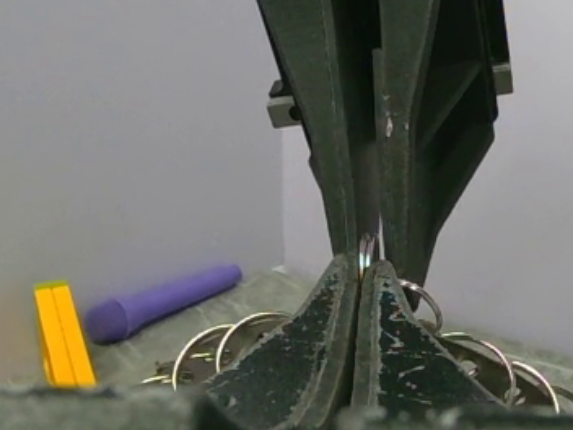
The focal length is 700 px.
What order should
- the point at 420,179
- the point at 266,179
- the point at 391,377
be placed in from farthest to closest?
the point at 266,179 → the point at 420,179 → the point at 391,377

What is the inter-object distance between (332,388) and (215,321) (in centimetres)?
82.6

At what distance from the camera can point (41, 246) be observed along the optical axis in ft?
2.58

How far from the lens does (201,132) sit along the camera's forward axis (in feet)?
3.02

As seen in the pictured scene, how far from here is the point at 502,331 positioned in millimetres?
864

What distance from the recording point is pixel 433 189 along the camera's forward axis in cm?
17.9

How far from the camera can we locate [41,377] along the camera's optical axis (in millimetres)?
794

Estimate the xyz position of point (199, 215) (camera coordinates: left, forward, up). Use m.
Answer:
(0.109, 0.945, 0.000)

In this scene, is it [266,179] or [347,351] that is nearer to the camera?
[347,351]

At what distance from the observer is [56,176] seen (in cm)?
78.4

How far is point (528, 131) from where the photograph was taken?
77.4 centimetres

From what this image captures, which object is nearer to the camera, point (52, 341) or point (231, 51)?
point (52, 341)

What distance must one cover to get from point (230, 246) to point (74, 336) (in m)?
0.30

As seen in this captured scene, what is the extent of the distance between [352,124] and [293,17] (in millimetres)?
31

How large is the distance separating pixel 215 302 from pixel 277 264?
0.15 meters

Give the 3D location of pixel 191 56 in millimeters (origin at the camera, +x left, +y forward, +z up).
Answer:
(113, 887, 196)

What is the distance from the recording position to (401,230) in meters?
0.16

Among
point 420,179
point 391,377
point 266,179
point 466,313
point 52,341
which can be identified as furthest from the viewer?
point 266,179

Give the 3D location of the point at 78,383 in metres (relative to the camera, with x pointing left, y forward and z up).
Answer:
(0.191, 0.704, -0.158)

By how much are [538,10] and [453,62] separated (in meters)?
0.61

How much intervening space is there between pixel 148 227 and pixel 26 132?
0.19 meters

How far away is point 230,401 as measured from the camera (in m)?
0.08

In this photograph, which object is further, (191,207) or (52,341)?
(191,207)
